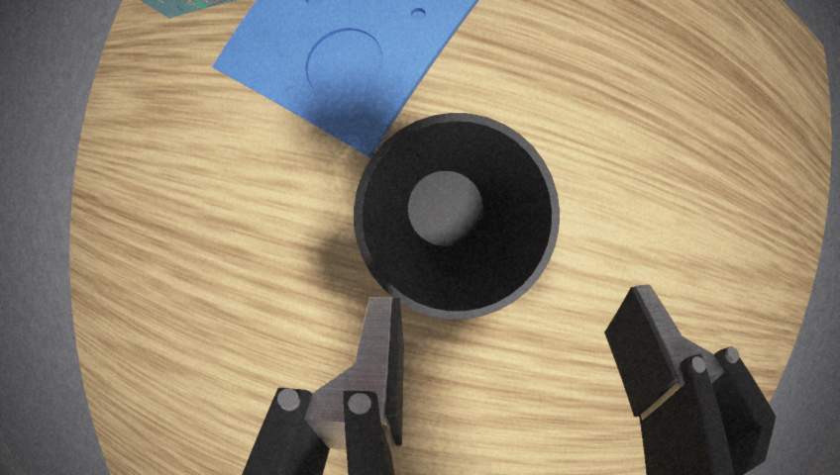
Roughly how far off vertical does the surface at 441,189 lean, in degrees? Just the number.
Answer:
90
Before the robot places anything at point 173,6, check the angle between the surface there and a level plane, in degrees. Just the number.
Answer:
90
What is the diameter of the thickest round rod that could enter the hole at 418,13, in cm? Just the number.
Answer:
0.9
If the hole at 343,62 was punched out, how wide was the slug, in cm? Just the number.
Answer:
4.7
